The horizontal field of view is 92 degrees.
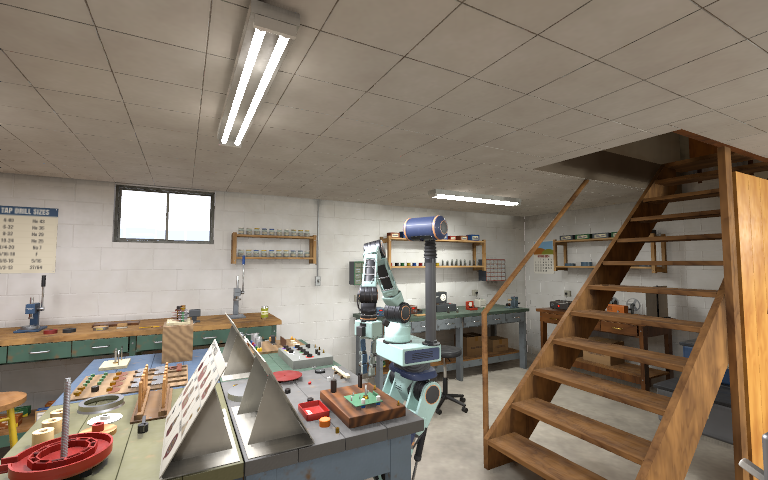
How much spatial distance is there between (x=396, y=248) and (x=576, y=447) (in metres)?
2.800

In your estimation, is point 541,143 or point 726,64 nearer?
point 726,64

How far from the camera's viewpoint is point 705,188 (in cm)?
390.5

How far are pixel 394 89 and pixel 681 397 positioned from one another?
7.313ft

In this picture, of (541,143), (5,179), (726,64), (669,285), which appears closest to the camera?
(726,64)

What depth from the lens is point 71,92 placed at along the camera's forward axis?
1625 millimetres

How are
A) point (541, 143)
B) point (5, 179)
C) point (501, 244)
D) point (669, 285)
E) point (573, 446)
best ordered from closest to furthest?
1. point (541, 143)
2. point (573, 446)
3. point (5, 179)
4. point (669, 285)
5. point (501, 244)

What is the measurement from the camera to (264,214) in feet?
13.298

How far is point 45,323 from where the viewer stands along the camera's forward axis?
3.147 m

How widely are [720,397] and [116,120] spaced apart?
4668mm

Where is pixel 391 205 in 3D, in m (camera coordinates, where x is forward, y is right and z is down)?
(4.823, 0.098, -0.449)

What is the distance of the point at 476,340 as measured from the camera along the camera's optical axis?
15.737ft

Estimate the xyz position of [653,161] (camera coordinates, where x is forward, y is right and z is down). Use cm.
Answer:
(383.9, 279.1, -81.3)

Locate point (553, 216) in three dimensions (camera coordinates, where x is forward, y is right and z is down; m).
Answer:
(5.508, 2.519, -0.349)

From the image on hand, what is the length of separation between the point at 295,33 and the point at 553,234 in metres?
5.230

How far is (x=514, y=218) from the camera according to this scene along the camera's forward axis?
5879 millimetres

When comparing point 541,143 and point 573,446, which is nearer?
point 541,143

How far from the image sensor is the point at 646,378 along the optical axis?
383.9 cm

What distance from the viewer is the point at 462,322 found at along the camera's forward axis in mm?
4475

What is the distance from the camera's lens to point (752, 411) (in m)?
2.301

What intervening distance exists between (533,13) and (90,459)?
1735 mm

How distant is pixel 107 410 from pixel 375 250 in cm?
117.9

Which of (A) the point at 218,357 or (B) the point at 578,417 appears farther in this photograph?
(B) the point at 578,417
